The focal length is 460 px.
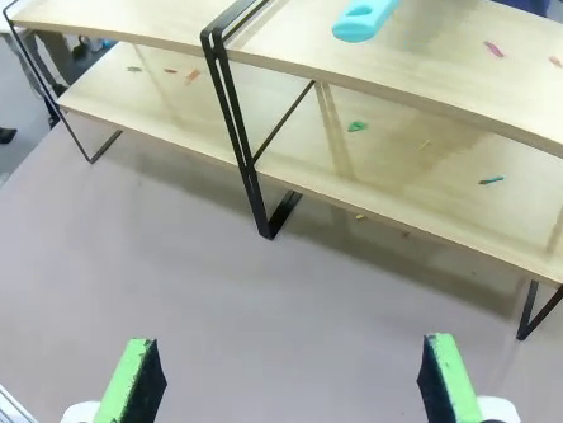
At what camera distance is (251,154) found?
0.54 meters

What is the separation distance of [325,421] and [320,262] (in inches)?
9.00

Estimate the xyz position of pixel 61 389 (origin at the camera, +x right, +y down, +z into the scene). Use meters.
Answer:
(-0.330, 0.264, 0.597)

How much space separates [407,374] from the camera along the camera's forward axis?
0.55 meters

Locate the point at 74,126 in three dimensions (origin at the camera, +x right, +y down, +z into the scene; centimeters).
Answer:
(-45.4, -18.8, 92.6)

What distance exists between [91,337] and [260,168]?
366mm

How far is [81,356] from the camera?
0.62 m

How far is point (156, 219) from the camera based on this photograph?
0.75 metres

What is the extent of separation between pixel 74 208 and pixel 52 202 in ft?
0.20

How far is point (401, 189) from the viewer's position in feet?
1.70

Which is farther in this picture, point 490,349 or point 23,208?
point 23,208

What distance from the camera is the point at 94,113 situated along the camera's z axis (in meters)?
0.69

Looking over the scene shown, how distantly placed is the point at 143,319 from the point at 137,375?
572 millimetres

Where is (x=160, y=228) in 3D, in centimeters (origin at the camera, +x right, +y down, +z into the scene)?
(-19.9, 2.7, 73.7)

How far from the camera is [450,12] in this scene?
1.355 ft

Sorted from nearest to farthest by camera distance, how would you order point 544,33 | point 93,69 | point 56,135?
point 544,33, point 93,69, point 56,135

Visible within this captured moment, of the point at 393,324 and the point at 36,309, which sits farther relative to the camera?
the point at 36,309

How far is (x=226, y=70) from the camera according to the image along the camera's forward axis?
43.5 cm

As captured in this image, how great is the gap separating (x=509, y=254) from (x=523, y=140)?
17.4 centimetres

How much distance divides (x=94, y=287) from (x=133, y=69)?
374 millimetres

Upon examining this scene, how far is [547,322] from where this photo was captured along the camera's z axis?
554 mm

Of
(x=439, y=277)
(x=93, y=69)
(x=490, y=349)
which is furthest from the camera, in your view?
(x=93, y=69)

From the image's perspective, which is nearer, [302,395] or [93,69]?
[302,395]
